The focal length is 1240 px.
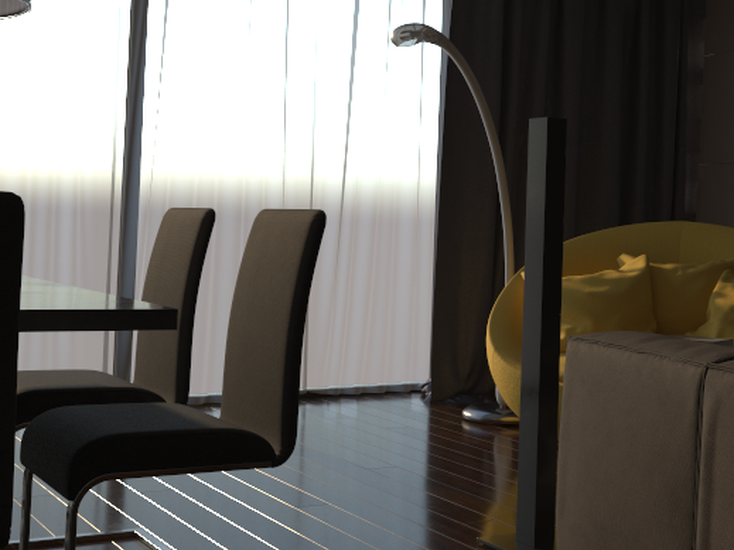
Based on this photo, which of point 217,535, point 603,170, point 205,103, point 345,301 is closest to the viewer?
point 217,535

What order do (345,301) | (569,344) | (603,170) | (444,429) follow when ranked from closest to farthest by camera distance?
1. (569,344)
2. (444,429)
3. (345,301)
4. (603,170)

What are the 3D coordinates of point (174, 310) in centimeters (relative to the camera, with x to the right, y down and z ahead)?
(-36, 6, 242)

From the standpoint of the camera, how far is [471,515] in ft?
13.5

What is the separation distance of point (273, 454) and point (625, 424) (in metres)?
0.84

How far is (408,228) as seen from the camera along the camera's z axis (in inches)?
275

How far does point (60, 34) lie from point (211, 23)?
792 mm

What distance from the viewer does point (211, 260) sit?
6358 millimetres

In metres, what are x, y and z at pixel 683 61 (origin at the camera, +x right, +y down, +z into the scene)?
(1.98, -1.33, 7.58)

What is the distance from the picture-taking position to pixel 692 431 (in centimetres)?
272

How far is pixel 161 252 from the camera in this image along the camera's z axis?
366 cm

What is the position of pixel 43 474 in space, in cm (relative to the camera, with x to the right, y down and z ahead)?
(-68, 42, 276)

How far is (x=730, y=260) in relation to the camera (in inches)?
216

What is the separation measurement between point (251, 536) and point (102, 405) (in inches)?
37.8

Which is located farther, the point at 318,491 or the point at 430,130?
the point at 430,130

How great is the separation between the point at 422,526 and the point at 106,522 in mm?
963

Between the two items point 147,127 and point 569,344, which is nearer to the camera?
point 569,344

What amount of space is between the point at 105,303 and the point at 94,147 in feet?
11.8

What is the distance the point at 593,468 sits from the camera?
10.2 feet

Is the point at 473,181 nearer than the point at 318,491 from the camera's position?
No

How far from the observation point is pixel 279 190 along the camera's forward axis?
6.51 meters

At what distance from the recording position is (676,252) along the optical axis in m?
5.75

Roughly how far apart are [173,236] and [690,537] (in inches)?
66.4
